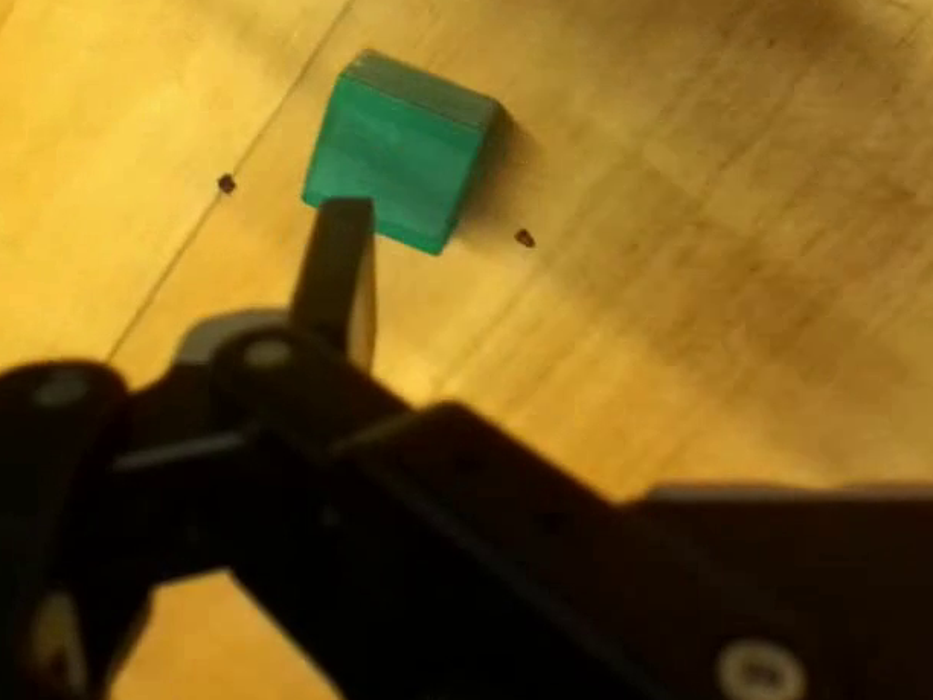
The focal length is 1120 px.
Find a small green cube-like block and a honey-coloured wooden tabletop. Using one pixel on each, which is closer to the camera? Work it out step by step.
Small green cube-like block: pixel (398, 153), depth ≈ 27.7 cm
Honey-coloured wooden tabletop: pixel (95, 109), depth ≈ 32.2 cm
Comparison: 27.7 < 32.2
Closer to the camera: small green cube-like block
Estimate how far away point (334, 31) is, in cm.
29.9
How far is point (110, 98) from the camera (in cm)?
32.0
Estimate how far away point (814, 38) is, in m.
0.28
